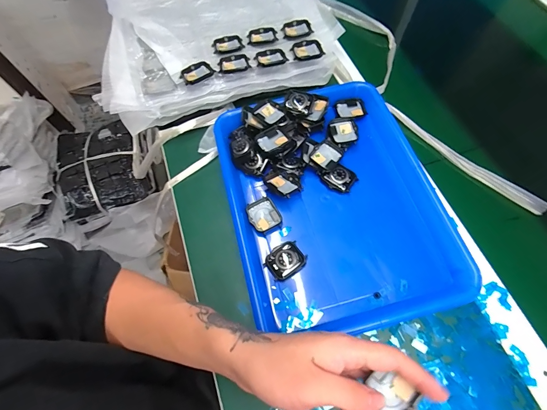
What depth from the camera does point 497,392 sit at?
0.299 metres

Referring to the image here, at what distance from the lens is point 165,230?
1076 millimetres

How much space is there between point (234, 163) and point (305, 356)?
0.270 m

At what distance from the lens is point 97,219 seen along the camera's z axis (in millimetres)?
1062

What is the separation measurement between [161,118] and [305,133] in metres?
0.216

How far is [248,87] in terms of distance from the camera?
1.481 ft

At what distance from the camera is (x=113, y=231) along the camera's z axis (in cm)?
110.9

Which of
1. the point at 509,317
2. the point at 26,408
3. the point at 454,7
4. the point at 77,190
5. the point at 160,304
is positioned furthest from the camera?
the point at 77,190

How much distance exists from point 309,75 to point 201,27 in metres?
0.194

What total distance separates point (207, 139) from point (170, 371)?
1.072ft

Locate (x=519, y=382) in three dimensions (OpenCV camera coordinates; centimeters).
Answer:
(24.9, 18.0, 30.2)

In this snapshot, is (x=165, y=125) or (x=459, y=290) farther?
(x=165, y=125)

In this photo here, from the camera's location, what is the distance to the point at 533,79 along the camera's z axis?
2.774 ft

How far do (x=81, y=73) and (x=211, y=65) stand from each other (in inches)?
49.58

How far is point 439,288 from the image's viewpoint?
0.332 m

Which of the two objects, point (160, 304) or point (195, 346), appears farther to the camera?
point (160, 304)

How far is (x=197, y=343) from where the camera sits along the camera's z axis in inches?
9.76

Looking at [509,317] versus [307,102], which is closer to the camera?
[509,317]

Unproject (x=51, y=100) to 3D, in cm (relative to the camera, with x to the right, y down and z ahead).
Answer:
(-90.1, -42.5, 120.6)

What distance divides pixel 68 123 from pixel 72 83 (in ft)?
0.744

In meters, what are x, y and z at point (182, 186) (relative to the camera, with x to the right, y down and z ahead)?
(-0.129, -0.026, 0.423)

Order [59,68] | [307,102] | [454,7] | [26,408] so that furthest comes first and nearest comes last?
[59,68], [454,7], [307,102], [26,408]

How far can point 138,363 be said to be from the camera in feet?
1.128
